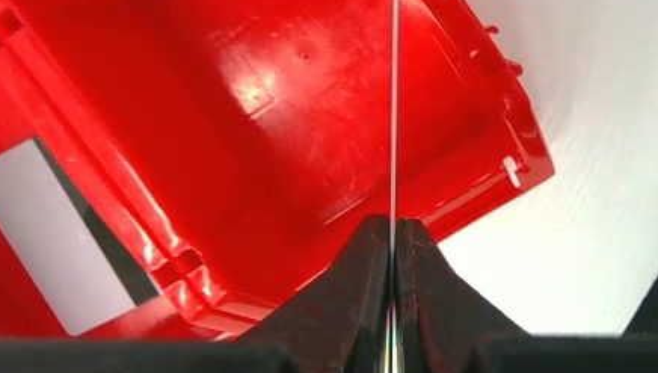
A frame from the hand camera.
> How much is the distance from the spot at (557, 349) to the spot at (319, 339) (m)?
Around 0.050m
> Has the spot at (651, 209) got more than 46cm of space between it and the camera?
No
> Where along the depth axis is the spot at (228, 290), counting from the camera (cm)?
Around 21.8cm
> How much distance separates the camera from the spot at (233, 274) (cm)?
Around 22.3cm
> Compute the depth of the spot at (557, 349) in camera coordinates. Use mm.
Around 32mm
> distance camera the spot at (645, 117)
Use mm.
Around 265mm
